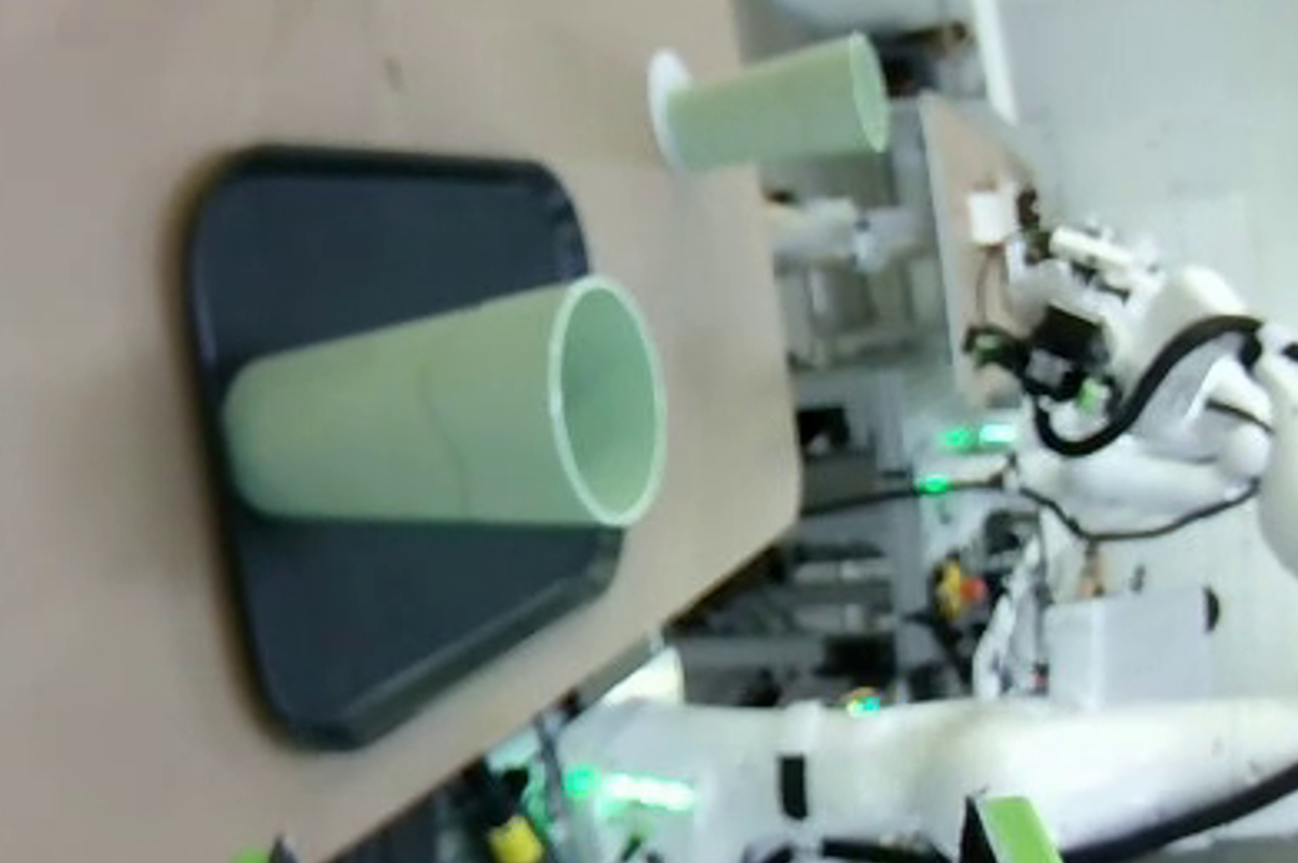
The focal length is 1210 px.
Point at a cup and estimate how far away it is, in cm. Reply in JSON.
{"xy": [509, 409], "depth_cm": 39.0}
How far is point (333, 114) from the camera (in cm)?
55.8
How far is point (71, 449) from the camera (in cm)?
40.8
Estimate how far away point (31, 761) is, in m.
0.377
